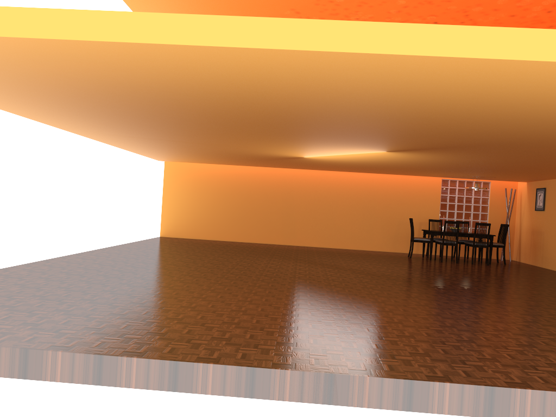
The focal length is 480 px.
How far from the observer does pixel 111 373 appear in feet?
8.64

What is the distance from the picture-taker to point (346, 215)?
10.9m

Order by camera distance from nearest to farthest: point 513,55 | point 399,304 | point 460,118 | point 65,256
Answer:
point 513,55, point 460,118, point 399,304, point 65,256

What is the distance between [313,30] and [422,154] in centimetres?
448

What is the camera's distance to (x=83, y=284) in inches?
183

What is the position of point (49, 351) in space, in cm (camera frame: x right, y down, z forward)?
(-126, 78, 265)

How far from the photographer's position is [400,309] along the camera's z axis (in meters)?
4.40

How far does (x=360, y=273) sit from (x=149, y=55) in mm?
4714

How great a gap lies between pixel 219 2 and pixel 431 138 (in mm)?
4669

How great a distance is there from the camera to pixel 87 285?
461 cm

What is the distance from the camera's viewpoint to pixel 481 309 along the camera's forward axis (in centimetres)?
467

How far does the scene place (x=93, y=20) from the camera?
2.63m

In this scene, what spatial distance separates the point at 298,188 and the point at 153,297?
7.02 metres

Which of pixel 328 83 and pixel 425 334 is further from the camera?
pixel 425 334

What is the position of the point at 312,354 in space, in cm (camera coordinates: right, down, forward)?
(21, 87, 288)

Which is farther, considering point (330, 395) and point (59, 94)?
point (59, 94)

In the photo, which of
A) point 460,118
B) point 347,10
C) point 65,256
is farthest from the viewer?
point 347,10

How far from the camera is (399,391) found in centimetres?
255

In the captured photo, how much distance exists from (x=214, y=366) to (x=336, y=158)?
5.74 m

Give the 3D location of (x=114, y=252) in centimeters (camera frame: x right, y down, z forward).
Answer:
(-255, 68, 751)

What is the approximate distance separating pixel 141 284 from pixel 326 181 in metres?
6.70

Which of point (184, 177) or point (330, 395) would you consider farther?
point (184, 177)

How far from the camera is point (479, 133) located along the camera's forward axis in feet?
15.6
